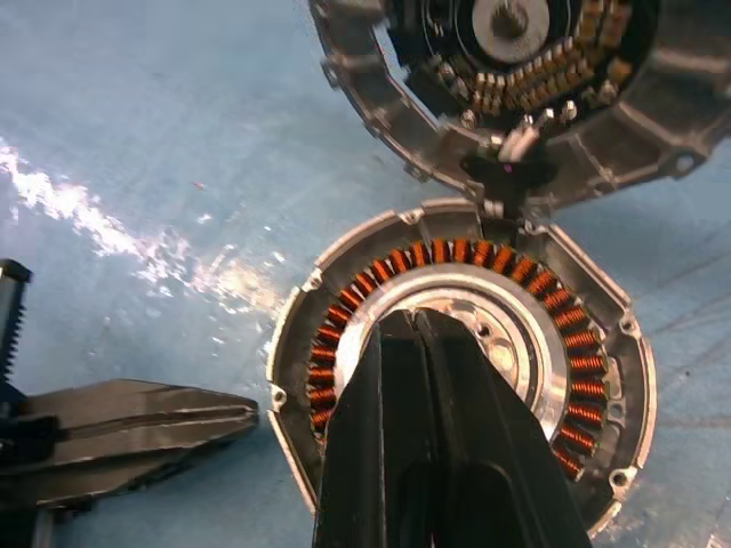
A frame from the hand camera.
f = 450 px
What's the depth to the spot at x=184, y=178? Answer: Roughly 207 millimetres
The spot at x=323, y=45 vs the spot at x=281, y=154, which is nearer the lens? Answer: The spot at x=323, y=45
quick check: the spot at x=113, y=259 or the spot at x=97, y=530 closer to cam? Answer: The spot at x=97, y=530
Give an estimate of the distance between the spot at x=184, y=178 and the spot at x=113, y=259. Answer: Roughly 49 millimetres
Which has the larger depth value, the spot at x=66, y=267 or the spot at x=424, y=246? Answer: The spot at x=66, y=267
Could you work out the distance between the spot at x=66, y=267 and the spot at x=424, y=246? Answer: Roughly 173 millimetres
